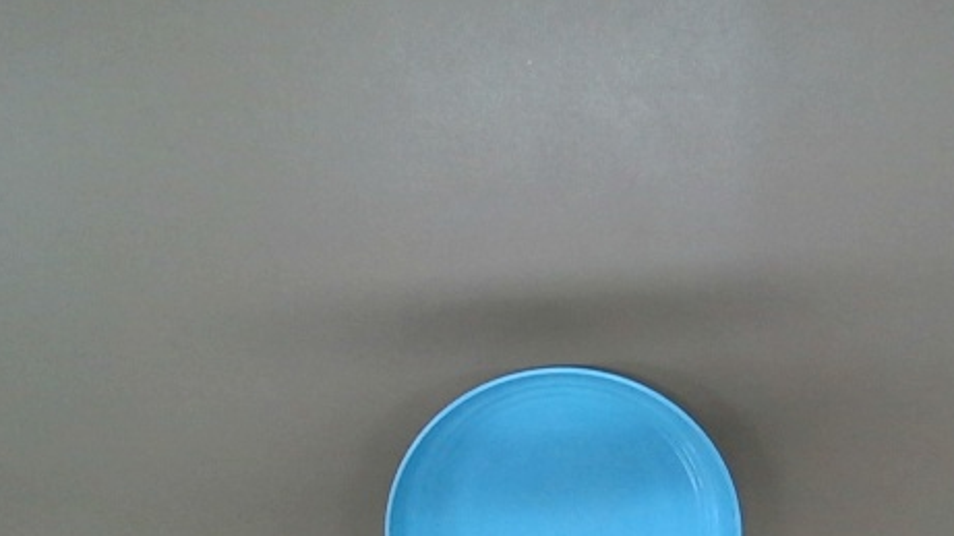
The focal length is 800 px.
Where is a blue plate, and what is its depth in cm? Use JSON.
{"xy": [561, 516], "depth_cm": 46.1}
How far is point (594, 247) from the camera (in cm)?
43.9
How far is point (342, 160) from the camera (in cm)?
43.0
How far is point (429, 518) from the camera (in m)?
0.458
